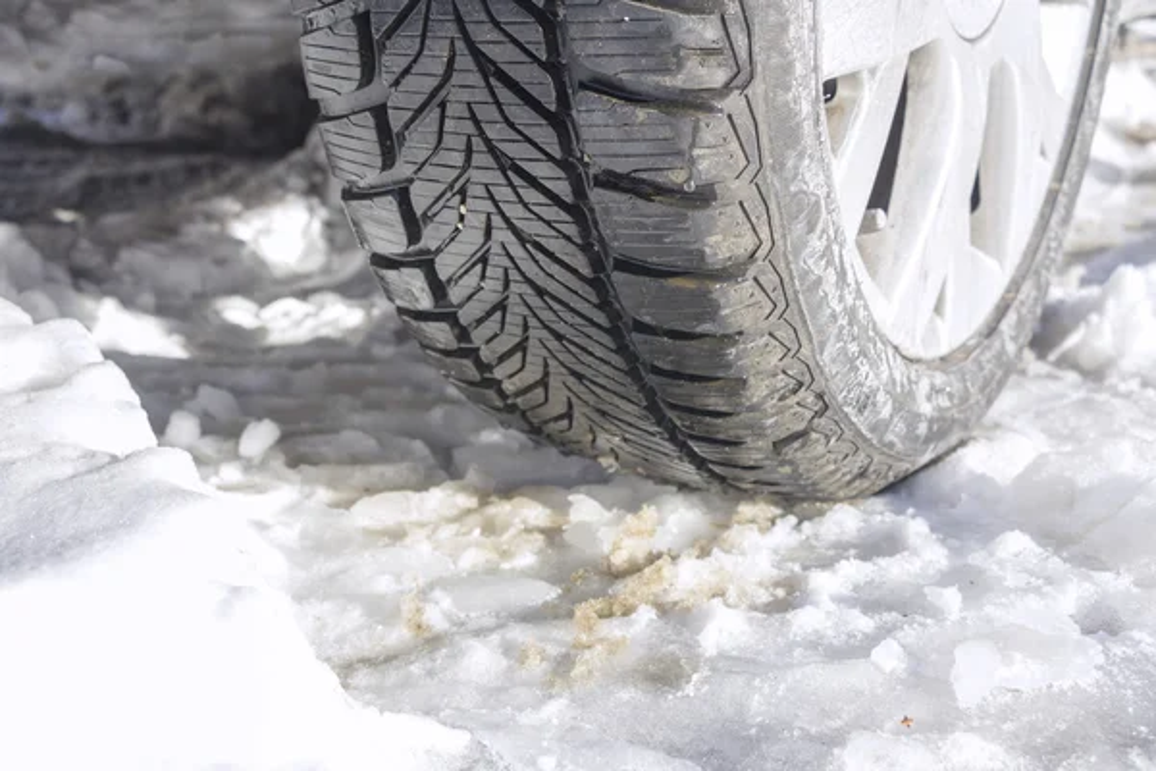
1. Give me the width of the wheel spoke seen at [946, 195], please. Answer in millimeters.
~35mm
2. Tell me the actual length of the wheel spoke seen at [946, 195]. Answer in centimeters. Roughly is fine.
~14cm
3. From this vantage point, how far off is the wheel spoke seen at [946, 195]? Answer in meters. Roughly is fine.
~0.91m
